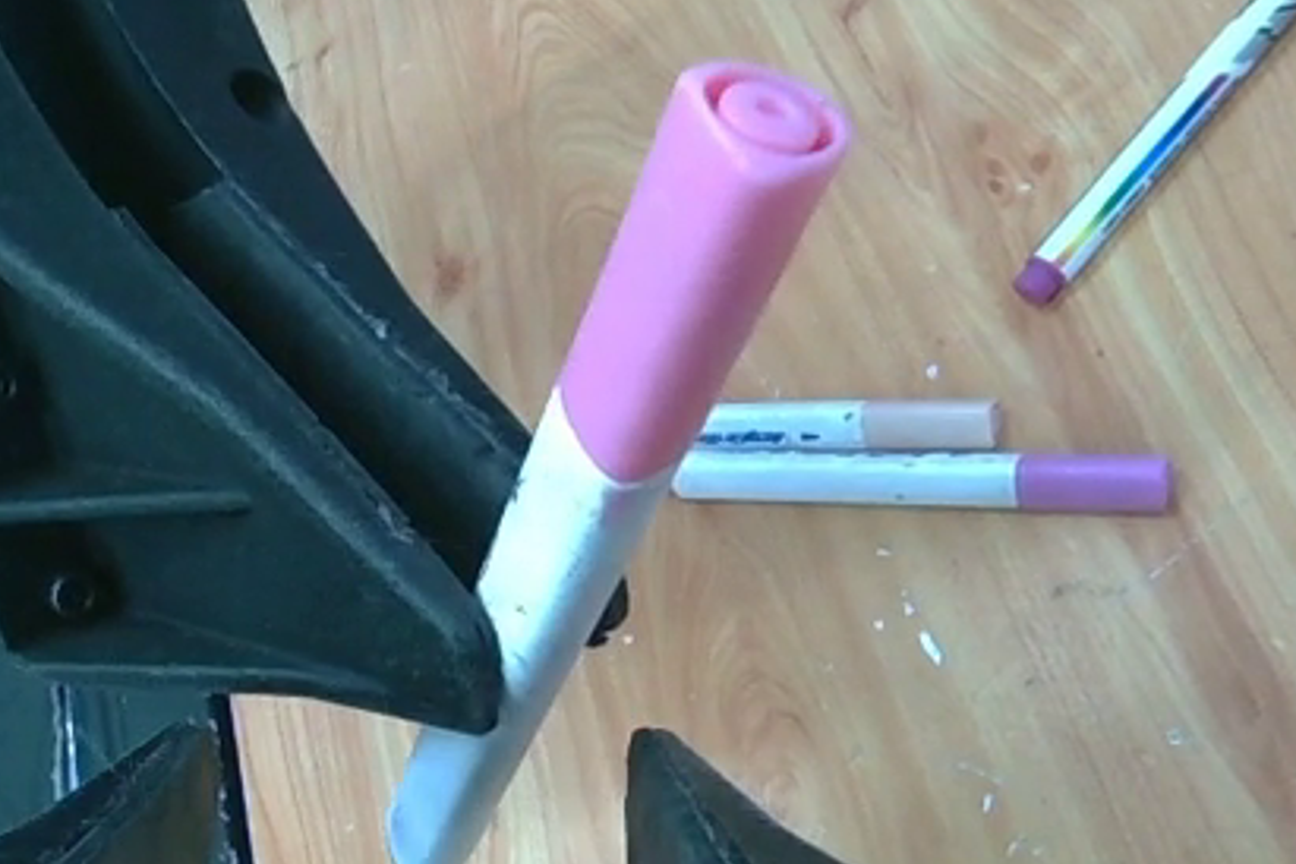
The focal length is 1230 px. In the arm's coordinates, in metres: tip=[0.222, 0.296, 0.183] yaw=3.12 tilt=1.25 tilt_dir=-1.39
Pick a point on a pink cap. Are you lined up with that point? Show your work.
Pink cap: at (748, 146)
Going straight down, the gripper lands at: (417, 758)
Error right in the image ≈ 0.064 m
Error up in the image ≈ 0.021 m
Image right, in the arm's axes = (cos(yaw), sin(yaw)) = (cos(3.12), sin(3.12)) = (-1.000, 0.022)
Image up, in the arm's axes = (-sin(yaw), cos(yaw)) = (-0.022, -1.000)
Move = error right × image right + error up × image up = 0.064 × (-1.000, 0.022) + 0.021 × (-0.022, -1.000) = (-0.064, -0.020) m
New position = tip + move = (0.222, 0.296) + (-0.064, -0.020) = (0.158, 0.276) m
Distance to move = √((-0.064)² + (-0.020)²) = 0.067 m
Lined up (within 0.02 m)? 0.067 ≥ 0.02, so no
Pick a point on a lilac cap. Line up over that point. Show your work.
Lilac cap: at (1057, 480)
Going straight down, the gripper lands at: (417, 758)
Error right in the image ≈ 0.066 m
Error up in the image ≈ 0.082 m
Image right, in the arm's axes = (cos(yaw), sin(yaw)) = (cos(3.12), sin(3.12)) = (-1.000, 0.022)
Image up, in the arm's axes = (-sin(yaw), cos(yaw)) = (-0.022, -1.000)
Move = error right × image right + error up × image up = 0.066 × (-1.000, 0.022) + 0.082 × (-0.022, -1.000) = (-0.068, -0.081) m
New position = tip + move = (0.222, 0.296) + (-0.068, -0.081) = (0.154, 0.215) m
Distance to move = √((-0.068)² + (-0.081)²) = 0.106 m
Already lined up (within 0.02 m)? 0.106 ≥ 0.02, so no
